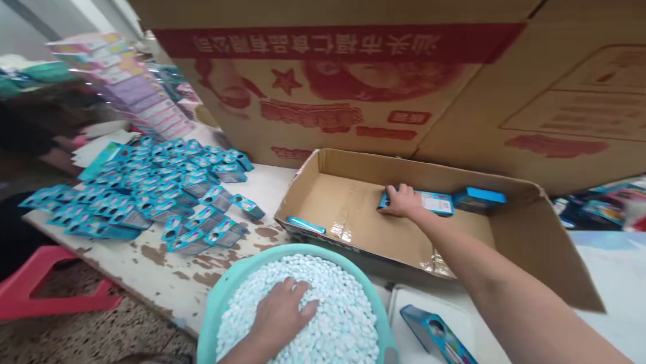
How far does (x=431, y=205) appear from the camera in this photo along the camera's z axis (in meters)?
0.546

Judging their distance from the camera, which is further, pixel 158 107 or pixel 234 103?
pixel 158 107

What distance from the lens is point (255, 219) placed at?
0.551m

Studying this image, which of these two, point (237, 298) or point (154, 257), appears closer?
point (237, 298)

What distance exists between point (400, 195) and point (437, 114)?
262 mm

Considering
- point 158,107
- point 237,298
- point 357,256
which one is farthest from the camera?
point 158,107

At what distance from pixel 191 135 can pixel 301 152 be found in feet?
1.965

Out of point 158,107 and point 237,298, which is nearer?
point 237,298

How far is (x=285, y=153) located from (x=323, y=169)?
146 millimetres

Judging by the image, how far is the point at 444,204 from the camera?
543mm

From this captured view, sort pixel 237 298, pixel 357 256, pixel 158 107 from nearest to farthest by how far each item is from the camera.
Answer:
pixel 237 298
pixel 357 256
pixel 158 107

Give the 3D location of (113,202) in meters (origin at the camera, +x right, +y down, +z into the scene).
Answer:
(-0.604, 0.078, 0.471)

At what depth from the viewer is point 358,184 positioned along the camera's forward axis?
0.610 m

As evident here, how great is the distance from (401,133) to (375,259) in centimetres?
39.6

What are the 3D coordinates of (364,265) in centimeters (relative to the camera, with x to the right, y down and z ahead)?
(9.5, 26.3, 46.2)

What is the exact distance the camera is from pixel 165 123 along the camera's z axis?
681 mm

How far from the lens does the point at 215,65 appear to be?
312 mm

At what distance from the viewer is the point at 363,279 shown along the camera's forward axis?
14.52 inches

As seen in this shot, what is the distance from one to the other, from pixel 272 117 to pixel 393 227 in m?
0.515

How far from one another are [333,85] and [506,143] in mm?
379

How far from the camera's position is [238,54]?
284 millimetres

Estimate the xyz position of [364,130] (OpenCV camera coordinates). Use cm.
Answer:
(9.6, -16.2, 42.7)

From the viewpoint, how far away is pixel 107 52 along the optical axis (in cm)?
43.1
